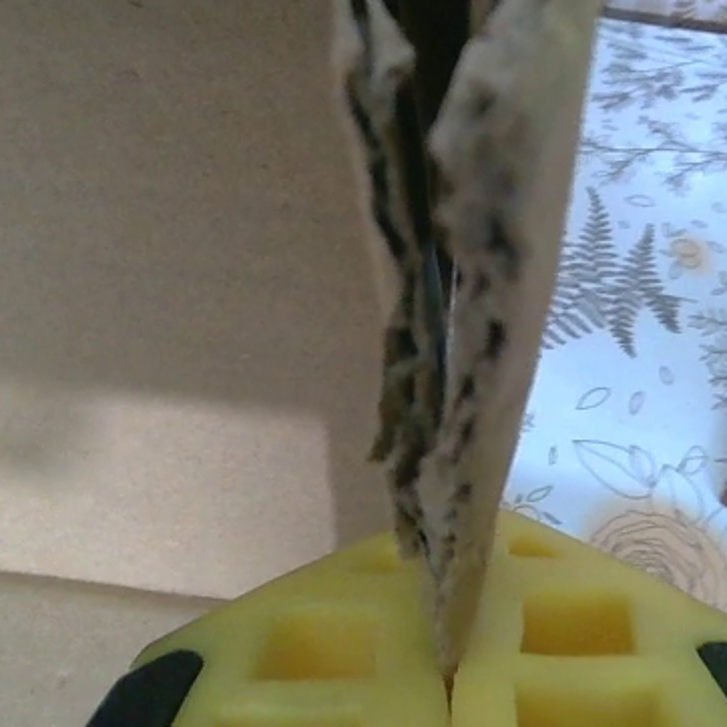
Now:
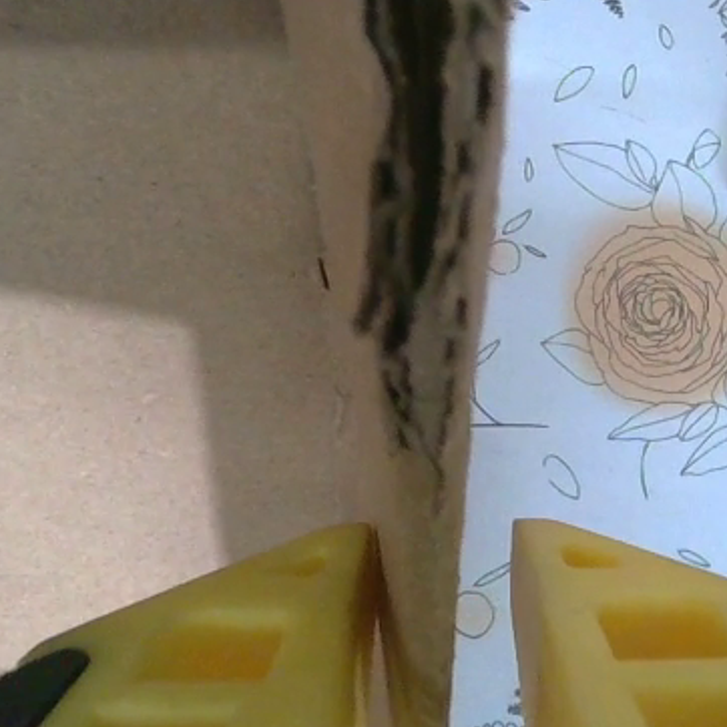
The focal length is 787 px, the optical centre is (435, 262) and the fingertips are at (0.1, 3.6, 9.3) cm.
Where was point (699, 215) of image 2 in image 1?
[688, 511]
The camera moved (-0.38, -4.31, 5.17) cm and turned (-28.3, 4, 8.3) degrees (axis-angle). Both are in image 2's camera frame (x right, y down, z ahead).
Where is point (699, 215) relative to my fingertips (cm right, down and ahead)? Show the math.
Match in image 1: (688, 511)
Lens distortion: small
With the camera's turn undone = (688, 511) rotated by (28.3, -4, -8.3) degrees = (627, 79)
Shift in y = 79 - 215 = -136 px
Pixels from centre = 79 - 262 = -183 px
Depth = (focal length * move down - pixels from centre * move ahead) / shift = (787 * (-4.31) - (-183) * 5.17) / (-136) = (-3391.97 - (-946.11)) / (-136) = -2445.86 / (-136) = 18.0 cm
Right of the camera = (x - centre x) * depth / focal length = (699 - 435) * 18.0 / 787 = 6.0 cm
Down from the camera = (y - centre y) * depth / focal length = (215 - 262) * 18.0 / 787 = -1.1 cm
Offset = (right, down, depth) - fingertips = (6.0, -1.1, 18.0) - (0.1, 3.6, 9.3) = (5.9, -4.7, 8.7) cm
Between the fingers? no
